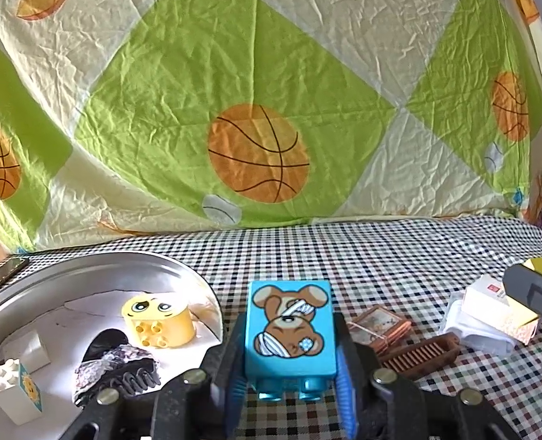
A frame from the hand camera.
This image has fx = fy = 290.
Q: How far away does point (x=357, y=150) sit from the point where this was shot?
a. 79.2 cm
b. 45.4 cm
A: b
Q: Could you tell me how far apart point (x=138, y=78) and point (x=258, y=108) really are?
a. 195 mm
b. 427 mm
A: a
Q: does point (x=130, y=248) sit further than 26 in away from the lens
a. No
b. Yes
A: a
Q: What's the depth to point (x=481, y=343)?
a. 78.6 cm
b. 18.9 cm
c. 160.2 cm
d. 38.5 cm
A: b
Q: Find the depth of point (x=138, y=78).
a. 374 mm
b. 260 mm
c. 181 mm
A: a
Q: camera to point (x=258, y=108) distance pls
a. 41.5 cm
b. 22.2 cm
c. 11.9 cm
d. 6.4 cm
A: a
